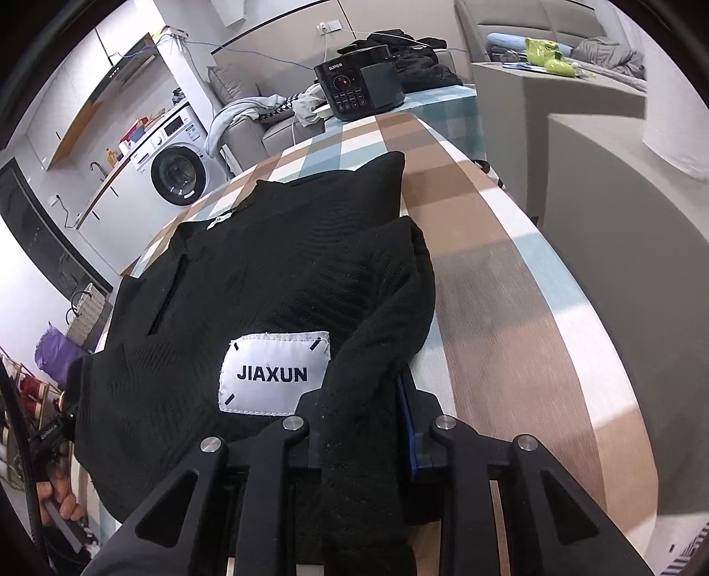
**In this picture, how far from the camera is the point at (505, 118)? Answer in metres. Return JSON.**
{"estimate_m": 0.528}

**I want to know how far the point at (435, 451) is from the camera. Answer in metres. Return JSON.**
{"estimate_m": 0.068}

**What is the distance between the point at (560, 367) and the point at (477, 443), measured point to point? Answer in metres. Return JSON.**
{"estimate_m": 0.083}

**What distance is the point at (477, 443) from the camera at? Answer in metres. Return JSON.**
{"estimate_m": 0.067}

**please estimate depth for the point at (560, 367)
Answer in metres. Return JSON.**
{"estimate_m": 0.113}

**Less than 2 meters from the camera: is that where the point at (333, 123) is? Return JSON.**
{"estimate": true}

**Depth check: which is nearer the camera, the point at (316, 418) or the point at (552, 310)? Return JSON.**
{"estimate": "point at (316, 418)"}

